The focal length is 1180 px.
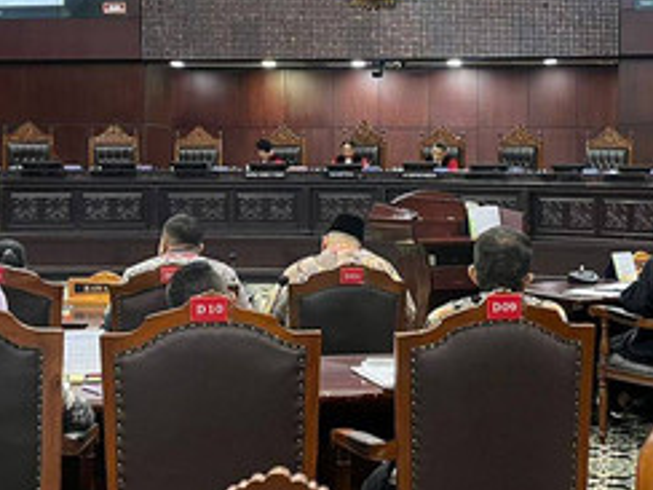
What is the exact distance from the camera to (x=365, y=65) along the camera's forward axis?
47.9 ft

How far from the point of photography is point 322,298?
3.95 metres

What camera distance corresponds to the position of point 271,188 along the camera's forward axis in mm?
11714

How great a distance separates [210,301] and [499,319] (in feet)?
2.20

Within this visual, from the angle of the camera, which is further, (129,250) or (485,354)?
(129,250)

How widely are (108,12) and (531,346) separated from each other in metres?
12.6

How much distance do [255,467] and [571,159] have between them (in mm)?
12114

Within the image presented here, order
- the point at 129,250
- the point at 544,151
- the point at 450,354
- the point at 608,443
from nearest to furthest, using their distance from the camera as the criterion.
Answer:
1. the point at 450,354
2. the point at 608,443
3. the point at 129,250
4. the point at 544,151

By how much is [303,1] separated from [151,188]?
361 centimetres

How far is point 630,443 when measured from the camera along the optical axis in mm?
5442

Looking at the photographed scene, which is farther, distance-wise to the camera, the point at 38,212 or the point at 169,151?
the point at 169,151

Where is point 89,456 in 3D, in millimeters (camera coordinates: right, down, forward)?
(-604, 540, 3119)

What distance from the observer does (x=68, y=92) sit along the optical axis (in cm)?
1507

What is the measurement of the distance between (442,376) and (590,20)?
37.6 ft

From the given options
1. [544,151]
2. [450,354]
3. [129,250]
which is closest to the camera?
[450,354]

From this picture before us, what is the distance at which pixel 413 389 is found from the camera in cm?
273

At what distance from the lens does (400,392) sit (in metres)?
2.73

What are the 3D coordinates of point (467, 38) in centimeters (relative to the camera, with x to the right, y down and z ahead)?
(167, -245, 1383)

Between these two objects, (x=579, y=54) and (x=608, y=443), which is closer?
(x=608, y=443)

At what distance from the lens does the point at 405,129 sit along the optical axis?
14645 millimetres

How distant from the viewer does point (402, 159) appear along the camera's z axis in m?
14.7

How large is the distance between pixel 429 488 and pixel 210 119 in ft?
41.6

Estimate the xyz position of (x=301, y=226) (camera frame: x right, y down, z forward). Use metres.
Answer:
(-0.24, -0.19, 11.66)
